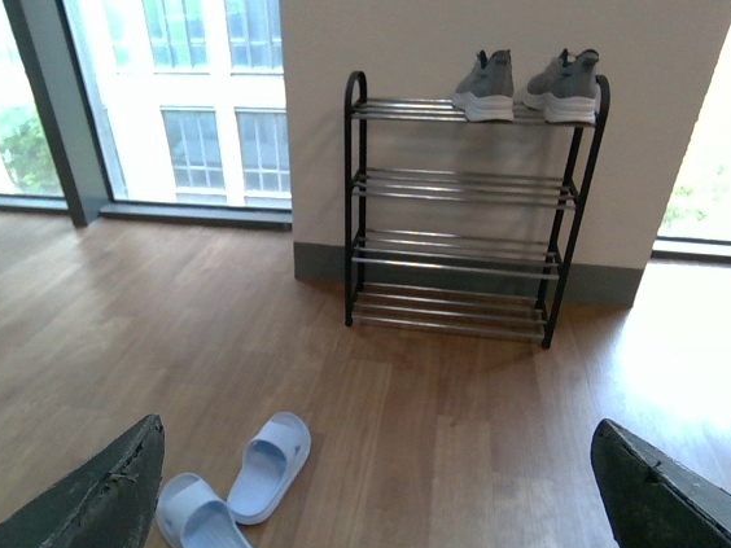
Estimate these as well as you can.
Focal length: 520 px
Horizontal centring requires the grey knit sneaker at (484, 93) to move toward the left.
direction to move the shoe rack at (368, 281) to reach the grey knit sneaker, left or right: right
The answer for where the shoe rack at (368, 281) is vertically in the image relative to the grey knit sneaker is down.
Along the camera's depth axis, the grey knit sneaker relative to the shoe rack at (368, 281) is closer.
